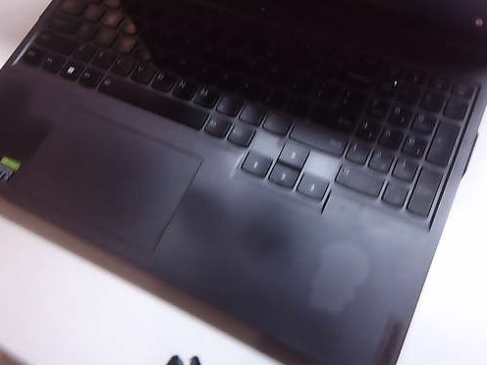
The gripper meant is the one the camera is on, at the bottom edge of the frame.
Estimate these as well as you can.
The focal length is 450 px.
Query: The laptop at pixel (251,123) sideways from the fingers: how far? (Unit: centimeters) Reply in plain English.
Result: Maybe 2.4 centimetres right.
Query: State the lateral offset of the touchpad with respect to the gripper tips. (Unit: centimeters) Reply in plain English.
Result: It's 7.6 centimetres left.
Query: How far should I advance the hand so its fingertips are level with the laptop? (Unit: centimeters) Reply in plain English.
Result: That'd be 23.5 centimetres.
Query: Depth to the touchpad, please. (Unit: centimeters) Reply in plain English.
Result: Looks like 31.7 centimetres.
